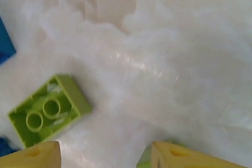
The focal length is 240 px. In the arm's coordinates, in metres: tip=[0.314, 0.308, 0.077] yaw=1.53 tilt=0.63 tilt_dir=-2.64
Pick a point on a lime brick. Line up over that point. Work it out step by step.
Lime brick: at (49, 111)
Going straight down, the gripper lands at: (139, 125)
Gap right in the image ≈ -0.055 m
Gap up in the image ≈ 0.009 m
Image right, in the arm's axes = (cos(yaw), sin(yaw)) = (cos(1.53), sin(1.53)) = (0.041, 0.999)
Image up, in the arm's axes = (-sin(yaw), cos(yaw)) = (-0.999, 0.041)
Move = gap right × image right + gap up × image up = -0.055 × (0.041, 0.999) + 0.009 × (-0.999, 0.041) = (-0.011, -0.055) m
Target = tip + move = (0.314, 0.308) + (-0.011, -0.055) = (0.303, 0.253) m
Length of the move = √((-0.011)² + (-0.055)²) = 0.056 m
Already lined up (within 0.02 m)? 0.056 ≥ 0.02, so no
